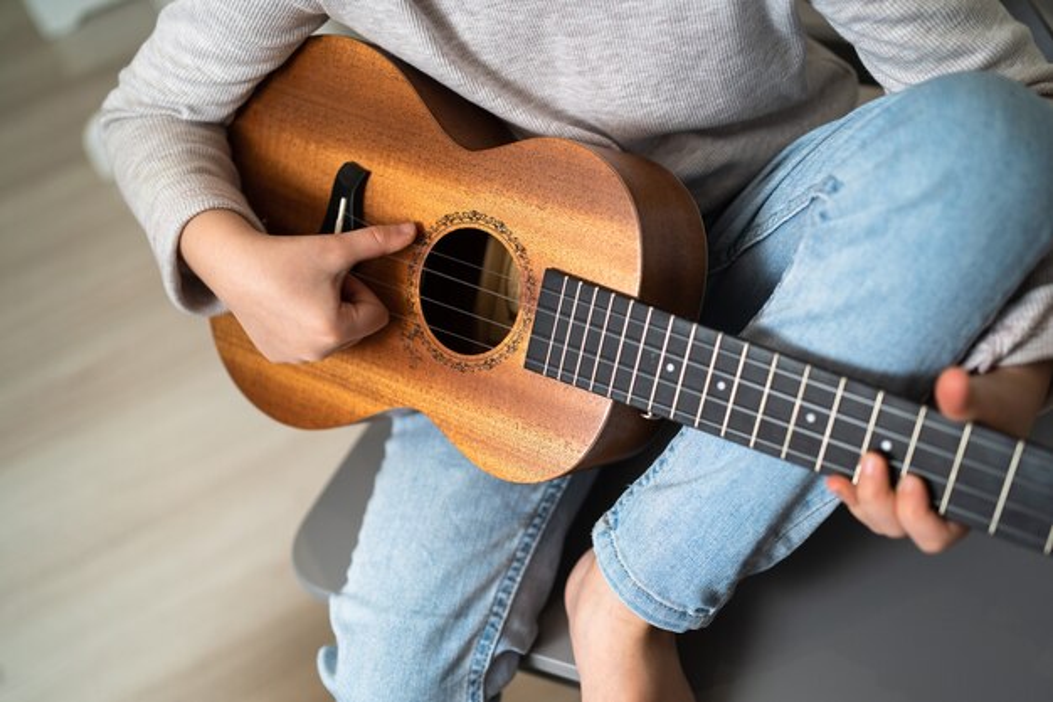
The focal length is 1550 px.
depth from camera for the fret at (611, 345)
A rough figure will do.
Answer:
The camera is 75cm from the fret at (611, 345).
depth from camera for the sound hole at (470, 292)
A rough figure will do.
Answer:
The camera is 86cm from the sound hole at (470, 292).
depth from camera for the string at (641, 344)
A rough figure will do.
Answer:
The camera is 74cm from the string at (641, 344).
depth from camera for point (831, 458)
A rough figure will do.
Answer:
The camera is 69cm from point (831, 458).
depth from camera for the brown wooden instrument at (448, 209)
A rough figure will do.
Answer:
The camera is 82cm from the brown wooden instrument at (448, 209).
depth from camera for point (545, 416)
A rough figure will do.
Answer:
The camera is 79cm from point (545, 416).
